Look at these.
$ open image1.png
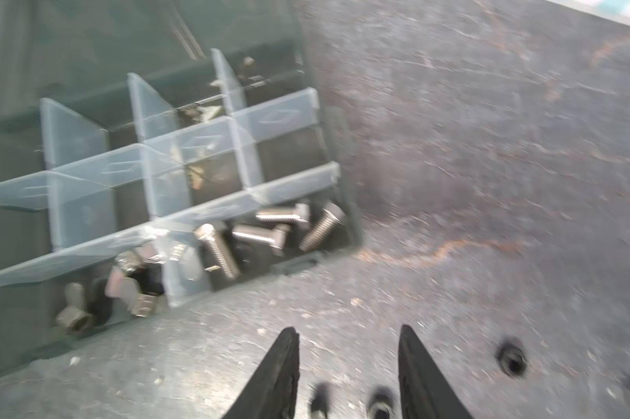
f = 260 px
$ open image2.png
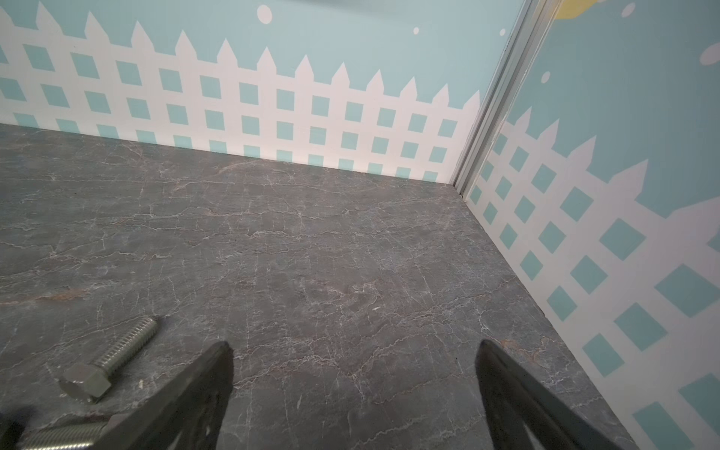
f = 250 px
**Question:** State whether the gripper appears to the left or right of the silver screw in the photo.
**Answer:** right

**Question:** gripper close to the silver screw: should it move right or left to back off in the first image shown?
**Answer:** right

